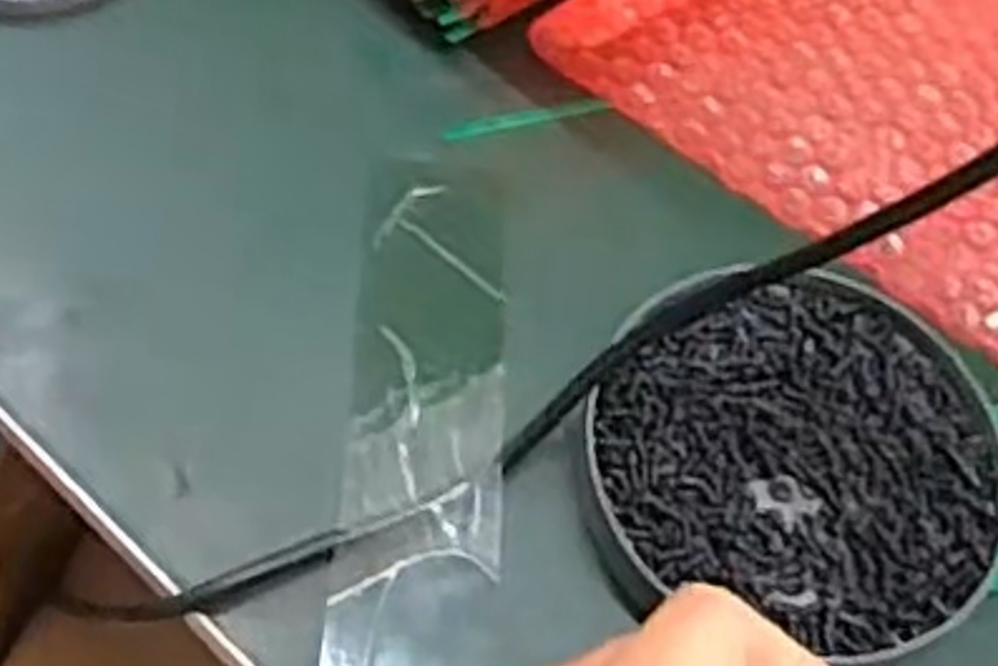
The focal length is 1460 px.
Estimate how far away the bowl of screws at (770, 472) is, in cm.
40.3
